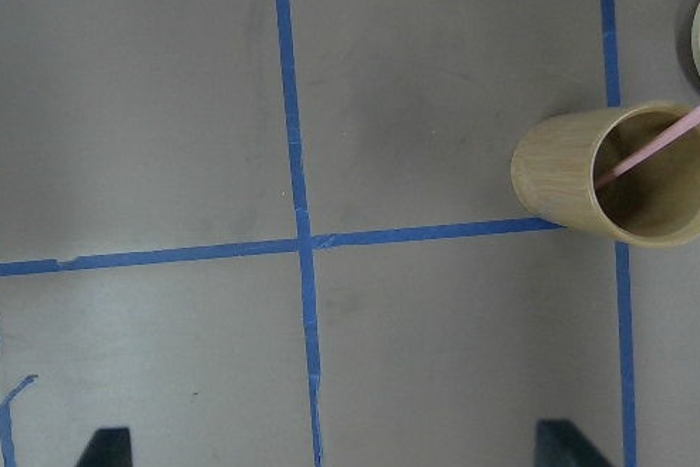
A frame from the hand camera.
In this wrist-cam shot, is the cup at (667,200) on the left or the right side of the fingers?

right

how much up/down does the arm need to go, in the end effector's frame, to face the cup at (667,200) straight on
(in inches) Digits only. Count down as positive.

-1.2

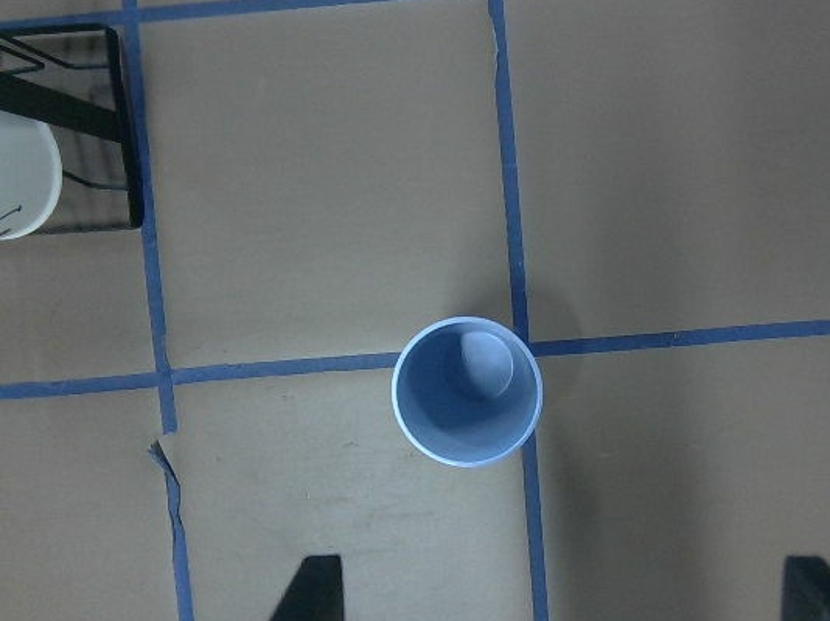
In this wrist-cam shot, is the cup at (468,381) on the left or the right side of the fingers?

left

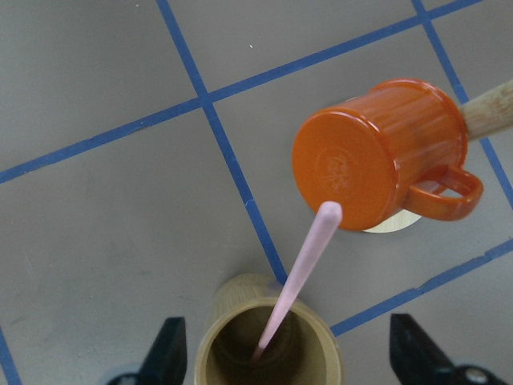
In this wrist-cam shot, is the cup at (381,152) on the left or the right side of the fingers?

right

